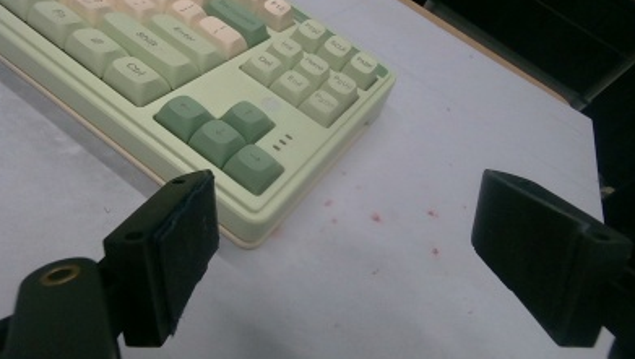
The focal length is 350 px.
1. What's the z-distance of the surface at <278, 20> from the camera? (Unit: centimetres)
21.4 centimetres.
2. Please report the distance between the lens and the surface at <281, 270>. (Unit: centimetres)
15.1 centimetres.
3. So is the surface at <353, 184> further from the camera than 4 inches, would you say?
Yes.
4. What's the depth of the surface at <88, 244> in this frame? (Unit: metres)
0.130 metres.
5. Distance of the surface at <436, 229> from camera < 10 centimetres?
No.
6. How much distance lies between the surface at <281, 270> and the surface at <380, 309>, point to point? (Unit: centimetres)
4.8 centimetres.
